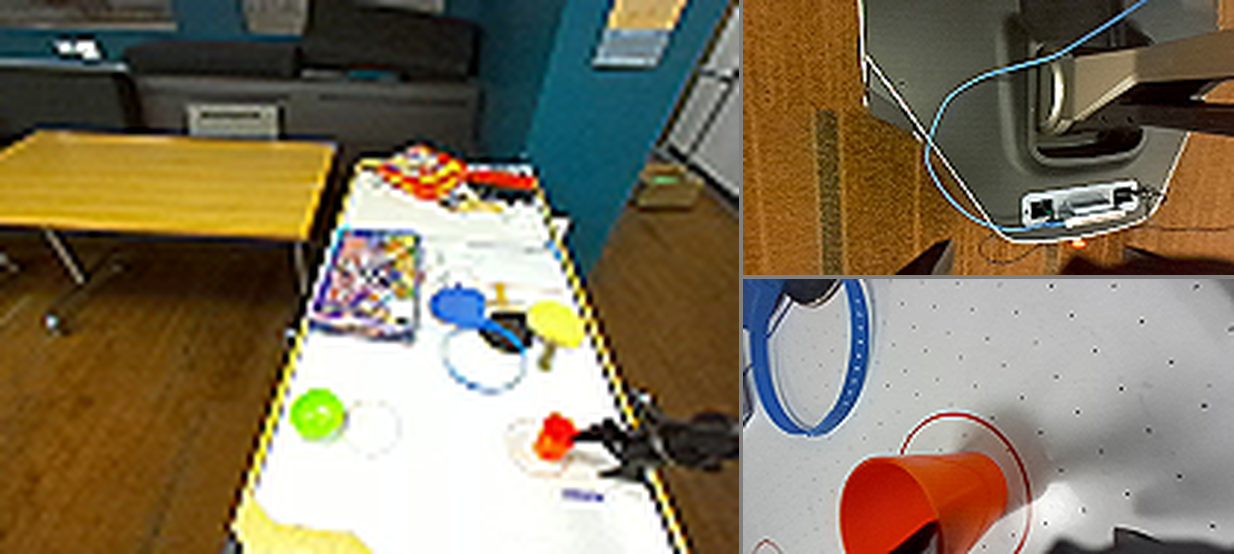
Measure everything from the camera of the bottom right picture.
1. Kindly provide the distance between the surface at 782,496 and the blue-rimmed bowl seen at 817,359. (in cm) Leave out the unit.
18.7
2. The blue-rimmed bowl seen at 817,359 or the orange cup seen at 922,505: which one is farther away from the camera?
blue-rimmed bowl
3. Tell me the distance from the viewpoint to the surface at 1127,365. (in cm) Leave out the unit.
14.1
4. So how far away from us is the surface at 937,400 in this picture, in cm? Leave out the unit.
20.8
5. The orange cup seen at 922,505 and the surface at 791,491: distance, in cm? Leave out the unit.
25.3
